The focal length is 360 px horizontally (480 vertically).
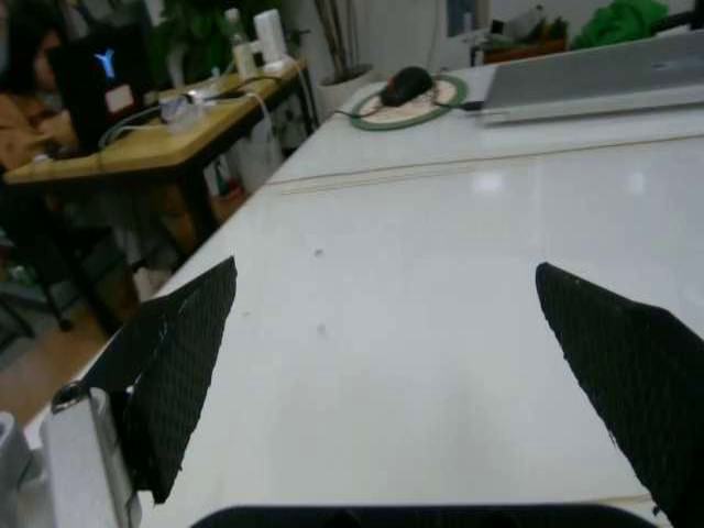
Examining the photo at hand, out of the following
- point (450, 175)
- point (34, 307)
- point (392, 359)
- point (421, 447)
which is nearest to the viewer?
point (421, 447)

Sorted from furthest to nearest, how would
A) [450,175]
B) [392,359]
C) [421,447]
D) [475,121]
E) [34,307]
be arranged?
[34,307], [475,121], [450,175], [392,359], [421,447]

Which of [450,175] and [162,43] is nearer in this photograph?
[450,175]

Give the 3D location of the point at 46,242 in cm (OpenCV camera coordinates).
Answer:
(-126.2, -7.7, 147.0)

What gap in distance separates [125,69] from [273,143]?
1189 mm

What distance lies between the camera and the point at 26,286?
6.877 feet

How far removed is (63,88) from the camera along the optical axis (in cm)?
107.0

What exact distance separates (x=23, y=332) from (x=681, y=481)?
268.6cm

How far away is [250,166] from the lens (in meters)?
2.46

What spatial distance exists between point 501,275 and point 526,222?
0.07m

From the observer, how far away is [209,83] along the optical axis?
62.09 inches

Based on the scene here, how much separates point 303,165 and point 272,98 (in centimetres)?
82.5

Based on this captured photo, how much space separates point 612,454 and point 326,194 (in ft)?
1.20

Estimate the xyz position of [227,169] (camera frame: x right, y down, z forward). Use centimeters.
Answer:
(-89.1, -53.1, 259.6)

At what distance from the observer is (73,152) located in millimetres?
1246

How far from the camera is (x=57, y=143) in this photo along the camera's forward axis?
1.36m

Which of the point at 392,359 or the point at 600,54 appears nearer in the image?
the point at 392,359

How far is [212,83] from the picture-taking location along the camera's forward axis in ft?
5.11

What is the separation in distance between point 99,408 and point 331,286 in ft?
0.90

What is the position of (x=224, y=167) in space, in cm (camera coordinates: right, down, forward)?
(-90.6, -54.2, 259.3)

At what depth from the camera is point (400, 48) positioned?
2244mm

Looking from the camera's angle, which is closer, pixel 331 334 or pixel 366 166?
pixel 331 334

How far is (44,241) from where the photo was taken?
146.8 centimetres
